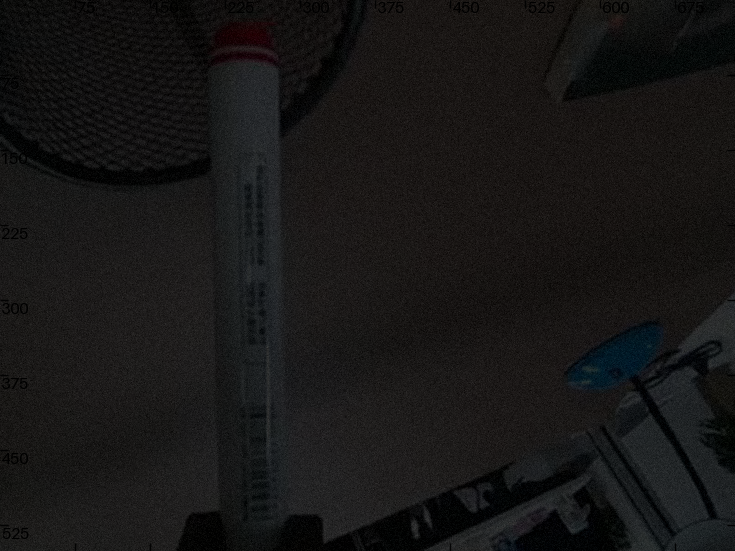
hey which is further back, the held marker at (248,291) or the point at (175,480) The point at (175,480), by depth.
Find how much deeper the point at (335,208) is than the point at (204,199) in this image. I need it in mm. Estimated 58 millimetres.
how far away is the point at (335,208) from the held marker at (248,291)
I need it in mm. The distance is about 260 millimetres.
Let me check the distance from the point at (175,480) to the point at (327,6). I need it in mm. The distance is about 572 millimetres.
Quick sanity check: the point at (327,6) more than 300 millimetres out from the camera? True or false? False
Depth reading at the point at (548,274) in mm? It's about 635 millimetres away.
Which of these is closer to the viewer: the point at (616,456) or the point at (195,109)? I'd say the point at (195,109).
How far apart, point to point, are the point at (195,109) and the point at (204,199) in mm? I'd say 159 millimetres.
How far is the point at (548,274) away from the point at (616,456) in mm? They're about 823 millimetres apart.
